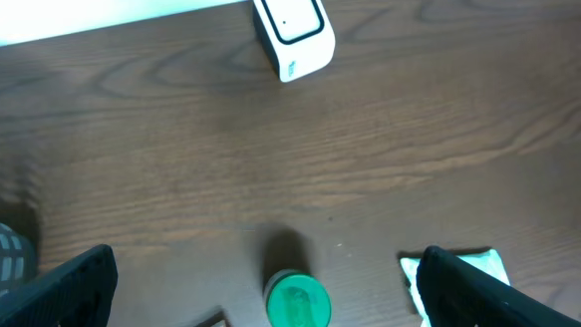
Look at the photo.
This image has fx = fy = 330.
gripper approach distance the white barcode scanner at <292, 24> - 40 centimetres
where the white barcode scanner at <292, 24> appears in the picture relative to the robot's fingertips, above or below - above
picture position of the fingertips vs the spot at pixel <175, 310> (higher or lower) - higher
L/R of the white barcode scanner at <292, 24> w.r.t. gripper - right
